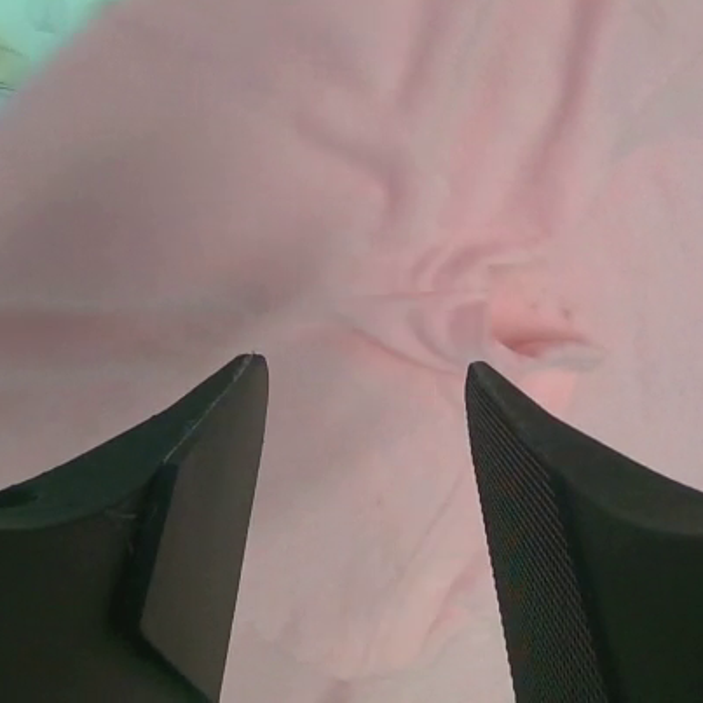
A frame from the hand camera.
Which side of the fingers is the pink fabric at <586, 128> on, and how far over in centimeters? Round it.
It's 7cm to the right.

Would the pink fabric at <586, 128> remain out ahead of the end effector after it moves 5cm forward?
yes

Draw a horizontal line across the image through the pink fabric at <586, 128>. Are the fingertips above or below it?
In the image, the fingertips are below the pink fabric at <586, 128>.

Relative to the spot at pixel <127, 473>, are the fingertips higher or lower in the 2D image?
In the 2D image, the fingertips appear higher than the spot at pixel <127, 473>.

